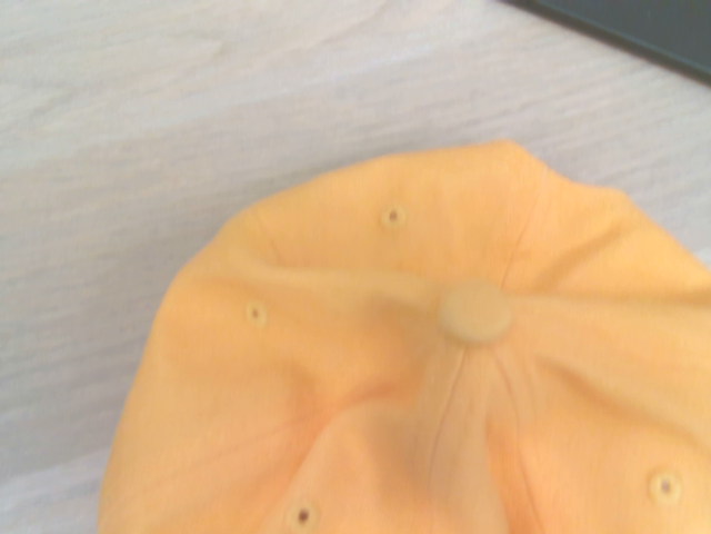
> Tell me whether the point at (x=640, y=418) is closer to the camera than the point at (x=87, y=372). True or false?
true
> Let me know the depth of the point at (x=48, y=465).
22.2 cm
> what is distance between the point at (x=149, y=188) and the point at (x=87, y=372)
6.5 cm
